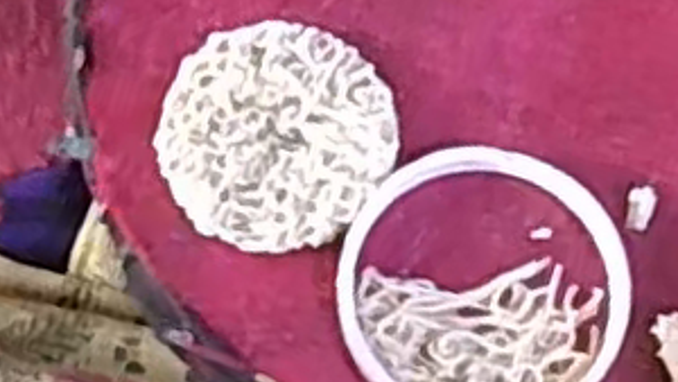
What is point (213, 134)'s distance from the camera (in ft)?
1.404

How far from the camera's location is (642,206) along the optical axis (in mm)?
432

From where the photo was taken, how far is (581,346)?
16.40 inches

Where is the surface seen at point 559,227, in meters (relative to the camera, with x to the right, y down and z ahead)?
(0.069, 0.011, 0.431)

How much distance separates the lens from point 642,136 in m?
0.440

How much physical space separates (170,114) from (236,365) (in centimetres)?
8.2

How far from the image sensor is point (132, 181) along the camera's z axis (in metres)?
0.425

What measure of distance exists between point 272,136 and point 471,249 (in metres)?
0.071

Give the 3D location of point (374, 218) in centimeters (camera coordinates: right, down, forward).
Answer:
(1.1, 0.8, 42.4)

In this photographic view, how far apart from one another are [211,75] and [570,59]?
0.116 m

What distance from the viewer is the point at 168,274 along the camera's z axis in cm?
41.9

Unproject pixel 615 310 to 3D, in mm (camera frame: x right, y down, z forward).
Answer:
(84, 36, 417)

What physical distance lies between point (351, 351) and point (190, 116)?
0.089 metres

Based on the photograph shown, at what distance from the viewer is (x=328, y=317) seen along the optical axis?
417 millimetres

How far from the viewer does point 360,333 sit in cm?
41.2

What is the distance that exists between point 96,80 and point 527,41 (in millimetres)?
140

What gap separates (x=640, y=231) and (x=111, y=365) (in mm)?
199

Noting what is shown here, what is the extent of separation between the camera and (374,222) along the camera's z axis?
0.424 metres
